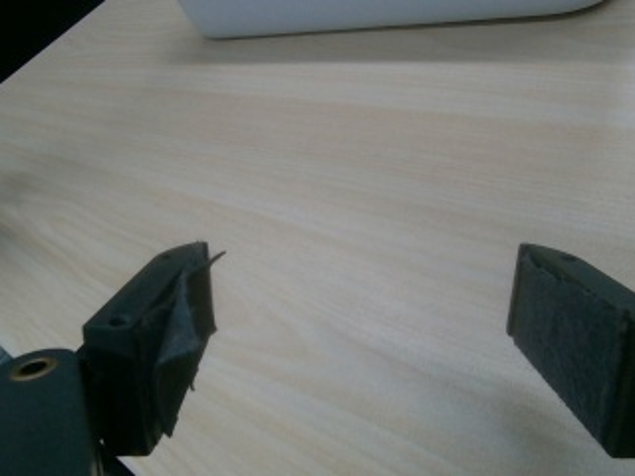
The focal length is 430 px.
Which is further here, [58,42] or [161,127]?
[58,42]

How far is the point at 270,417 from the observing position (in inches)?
5.64

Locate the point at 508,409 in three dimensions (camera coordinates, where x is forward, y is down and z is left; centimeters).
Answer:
(12.3, 5.0, -5.5)

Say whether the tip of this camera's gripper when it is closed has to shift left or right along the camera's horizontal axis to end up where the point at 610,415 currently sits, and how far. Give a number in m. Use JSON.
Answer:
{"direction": "right", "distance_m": 0.033}

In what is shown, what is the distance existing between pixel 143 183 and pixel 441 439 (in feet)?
0.667

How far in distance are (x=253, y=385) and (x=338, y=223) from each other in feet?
0.242

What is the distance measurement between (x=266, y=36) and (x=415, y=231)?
20.6 centimetres

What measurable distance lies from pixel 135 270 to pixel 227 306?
2.44 inches

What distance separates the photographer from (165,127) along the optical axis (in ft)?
0.897

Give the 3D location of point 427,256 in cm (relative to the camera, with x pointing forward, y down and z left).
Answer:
(16.0, 0.7, -4.1)

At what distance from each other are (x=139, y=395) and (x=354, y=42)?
0.815 feet

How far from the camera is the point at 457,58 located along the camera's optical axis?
22.3 centimetres

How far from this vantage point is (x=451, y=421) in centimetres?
12.6

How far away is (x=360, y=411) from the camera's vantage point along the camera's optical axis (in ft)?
0.444

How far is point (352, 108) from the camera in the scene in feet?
0.741

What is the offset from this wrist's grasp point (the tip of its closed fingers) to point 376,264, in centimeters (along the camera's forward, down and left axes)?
(5.3, 0.2, -1.3)

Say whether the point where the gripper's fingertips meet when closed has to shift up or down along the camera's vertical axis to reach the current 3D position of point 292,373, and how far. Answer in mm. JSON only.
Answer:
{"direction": "down", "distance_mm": 39}

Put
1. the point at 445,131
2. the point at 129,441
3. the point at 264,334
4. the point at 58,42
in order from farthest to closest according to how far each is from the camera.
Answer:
the point at 58,42 > the point at 445,131 > the point at 264,334 > the point at 129,441

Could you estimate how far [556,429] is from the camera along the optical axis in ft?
0.388

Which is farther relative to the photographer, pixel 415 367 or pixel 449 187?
pixel 449 187

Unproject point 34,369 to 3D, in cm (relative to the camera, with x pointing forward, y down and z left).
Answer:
(6.2, 1.9, 4.1)

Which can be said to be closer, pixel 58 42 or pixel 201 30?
pixel 201 30

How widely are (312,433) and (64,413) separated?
9.8 cm

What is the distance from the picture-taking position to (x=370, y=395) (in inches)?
5.40

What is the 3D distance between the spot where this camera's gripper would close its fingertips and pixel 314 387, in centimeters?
5.4

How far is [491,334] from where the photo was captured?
0.136 m

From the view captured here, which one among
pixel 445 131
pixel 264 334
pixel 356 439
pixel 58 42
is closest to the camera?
pixel 356 439
